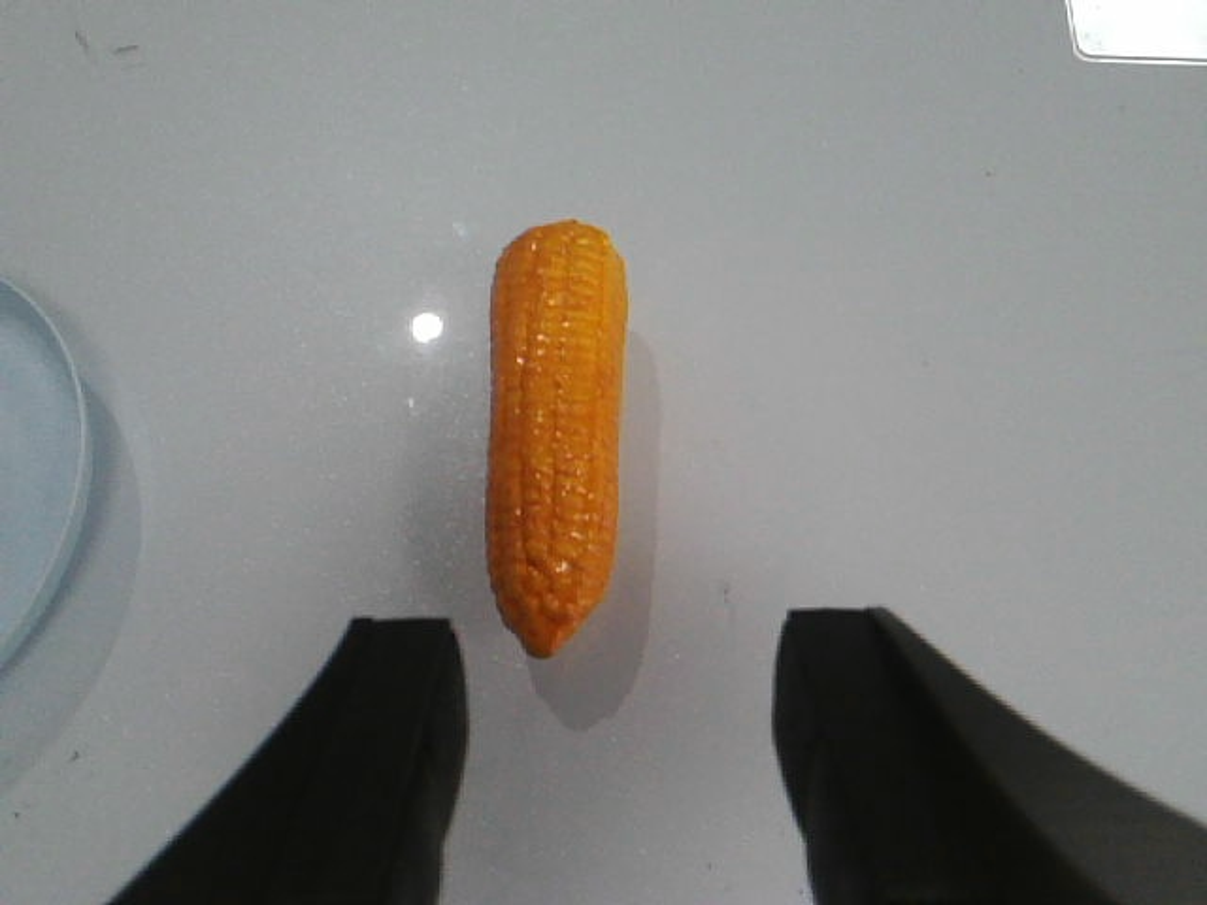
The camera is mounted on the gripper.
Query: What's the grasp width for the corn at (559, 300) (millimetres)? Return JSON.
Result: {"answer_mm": 38}
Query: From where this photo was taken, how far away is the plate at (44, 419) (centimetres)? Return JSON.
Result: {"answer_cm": 32.3}
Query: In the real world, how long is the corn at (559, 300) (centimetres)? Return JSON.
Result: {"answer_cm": 13.3}
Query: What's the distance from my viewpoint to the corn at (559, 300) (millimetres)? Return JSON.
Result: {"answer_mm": 283}
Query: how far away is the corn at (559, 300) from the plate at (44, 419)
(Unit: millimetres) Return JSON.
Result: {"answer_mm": 187}
